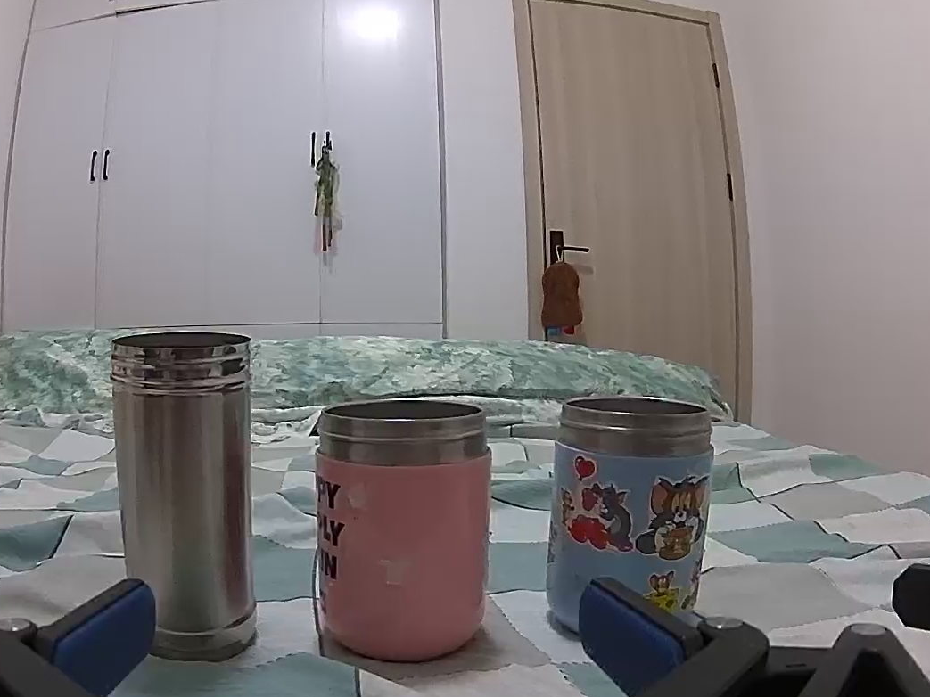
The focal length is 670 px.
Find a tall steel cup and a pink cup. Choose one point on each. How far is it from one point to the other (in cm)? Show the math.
Tall steel cup: at (183, 495), depth ≈ 28.1 cm
Pink cup: at (403, 528), depth ≈ 28.3 cm
Difference in the image plane ≈ 9.6 cm
Depth difference = 28.3 − 28.1 = 0.2 cm
Total distance = √(difference in the image plane² + depth difference²) = √(9.6² + 0.2²) = 9.6 cm
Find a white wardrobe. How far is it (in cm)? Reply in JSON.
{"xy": [229, 120], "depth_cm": 234.4}
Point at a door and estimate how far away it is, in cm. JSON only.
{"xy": [629, 181], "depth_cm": 234.7}
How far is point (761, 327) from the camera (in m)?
2.360
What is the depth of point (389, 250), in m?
2.378
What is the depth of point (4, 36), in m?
2.146
